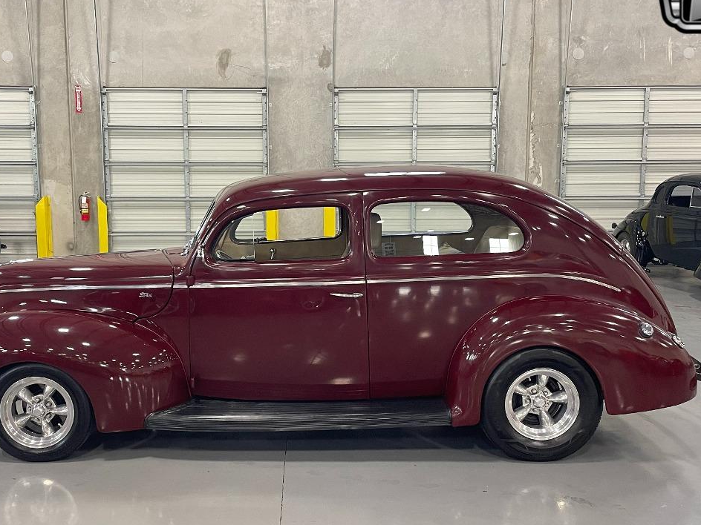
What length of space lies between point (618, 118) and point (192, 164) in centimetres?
738

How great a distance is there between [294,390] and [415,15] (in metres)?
9.39

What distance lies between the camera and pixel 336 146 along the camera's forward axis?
39.4 feet

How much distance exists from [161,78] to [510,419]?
9.78 meters

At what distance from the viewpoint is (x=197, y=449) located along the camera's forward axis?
405 centimetres

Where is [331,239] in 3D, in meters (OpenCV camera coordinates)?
(-0.12, -0.14, 4.34)

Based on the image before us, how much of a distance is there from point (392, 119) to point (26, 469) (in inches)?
370

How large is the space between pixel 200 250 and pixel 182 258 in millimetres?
304

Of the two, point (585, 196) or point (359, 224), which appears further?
point (585, 196)

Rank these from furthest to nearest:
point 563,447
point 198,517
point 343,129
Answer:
point 343,129 > point 563,447 > point 198,517

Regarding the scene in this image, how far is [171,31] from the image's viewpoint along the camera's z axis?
11.7 m

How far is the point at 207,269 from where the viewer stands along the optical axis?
3978mm

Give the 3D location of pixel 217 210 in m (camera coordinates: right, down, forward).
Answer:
(-0.78, -0.30, 4.07)

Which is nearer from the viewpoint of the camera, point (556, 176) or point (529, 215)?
point (529, 215)

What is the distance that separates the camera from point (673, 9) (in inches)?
481

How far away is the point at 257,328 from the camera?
3962 millimetres

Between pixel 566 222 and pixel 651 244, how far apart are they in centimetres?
673

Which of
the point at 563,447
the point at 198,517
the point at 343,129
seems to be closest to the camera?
the point at 198,517

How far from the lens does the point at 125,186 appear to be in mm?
12001

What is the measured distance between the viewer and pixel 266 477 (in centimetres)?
372

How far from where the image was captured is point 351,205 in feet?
13.3

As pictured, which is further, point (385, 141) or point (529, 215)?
point (385, 141)

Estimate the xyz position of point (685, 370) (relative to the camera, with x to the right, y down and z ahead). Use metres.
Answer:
(1.81, 0.59, 3.91)
